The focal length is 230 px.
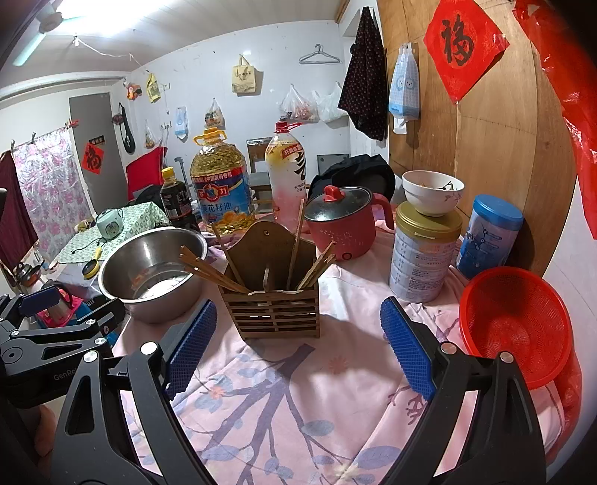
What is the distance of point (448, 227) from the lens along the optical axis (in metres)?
0.320

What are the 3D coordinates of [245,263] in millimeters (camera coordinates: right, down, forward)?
(-85, 38, 355)

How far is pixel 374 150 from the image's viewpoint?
1465 mm

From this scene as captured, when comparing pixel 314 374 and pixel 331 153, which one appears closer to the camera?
pixel 314 374

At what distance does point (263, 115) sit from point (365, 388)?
8.340ft

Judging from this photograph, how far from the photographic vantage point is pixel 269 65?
1916mm

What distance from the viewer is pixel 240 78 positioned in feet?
6.105

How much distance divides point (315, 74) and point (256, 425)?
264.8cm

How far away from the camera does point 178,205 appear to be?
0.524 m

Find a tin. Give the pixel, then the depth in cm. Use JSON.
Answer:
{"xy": [423, 257], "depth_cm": 35.2}

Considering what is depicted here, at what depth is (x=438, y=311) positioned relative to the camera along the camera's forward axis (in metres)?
0.367

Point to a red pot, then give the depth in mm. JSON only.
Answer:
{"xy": [344, 223], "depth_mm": 461}

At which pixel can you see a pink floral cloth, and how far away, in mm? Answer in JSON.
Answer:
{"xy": [298, 402], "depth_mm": 272}

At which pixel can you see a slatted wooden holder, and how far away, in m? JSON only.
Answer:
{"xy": [273, 317], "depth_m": 0.341}

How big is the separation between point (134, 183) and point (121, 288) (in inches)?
101.64

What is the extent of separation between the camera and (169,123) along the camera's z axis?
7.245ft

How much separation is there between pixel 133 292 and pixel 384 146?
4.622ft

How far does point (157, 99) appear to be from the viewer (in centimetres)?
203.0

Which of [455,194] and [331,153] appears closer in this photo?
[455,194]

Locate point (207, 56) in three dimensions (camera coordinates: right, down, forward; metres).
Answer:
(-1.029, -2.049, 1.812)

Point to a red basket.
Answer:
(516, 325)

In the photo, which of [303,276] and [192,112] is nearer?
[303,276]
